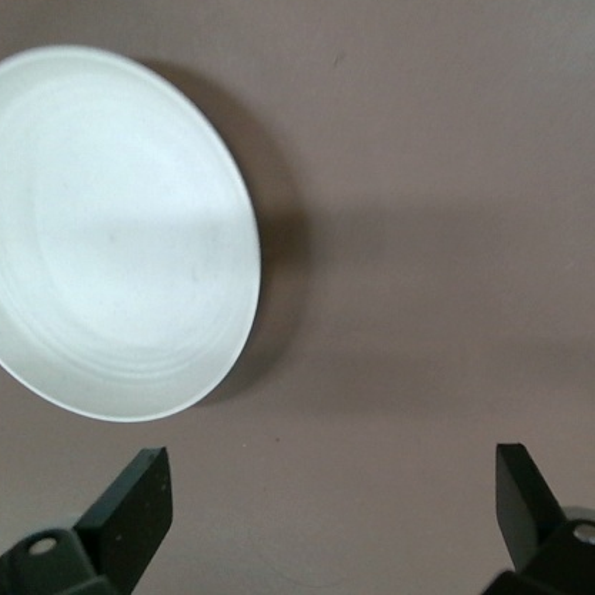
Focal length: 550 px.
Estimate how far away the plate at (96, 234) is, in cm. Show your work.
Actual size ≈ 19.8 cm
Edge pixels: (8, 58), (183, 408)
Apparent size = √((183 − 8)² + (408 − 58)²) = 391 px
Distance = focal length × actual size / apparent size = 550 × 19.8 / 391 = 27.9 cm
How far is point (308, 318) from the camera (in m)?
0.291
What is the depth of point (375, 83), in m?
0.253
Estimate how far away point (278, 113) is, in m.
0.268
